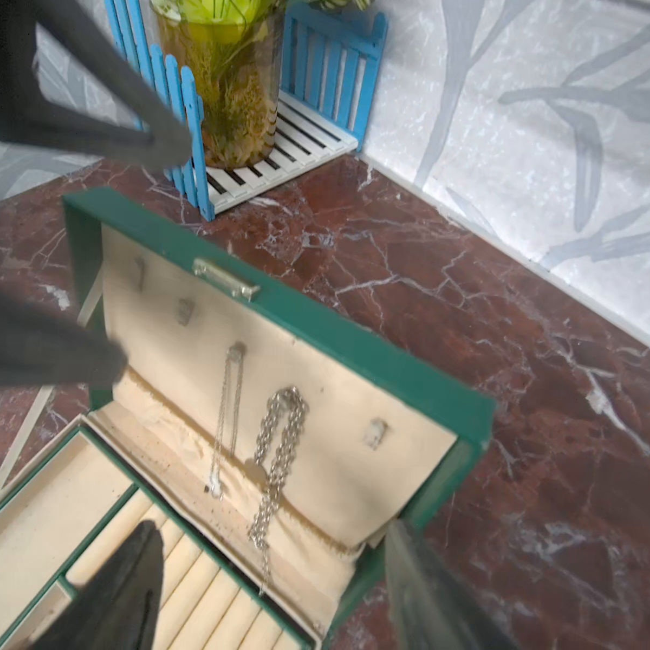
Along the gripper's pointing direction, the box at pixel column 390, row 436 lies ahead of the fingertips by sixty-five millimetres.
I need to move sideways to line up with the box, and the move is fifty-two millimetres to the right.
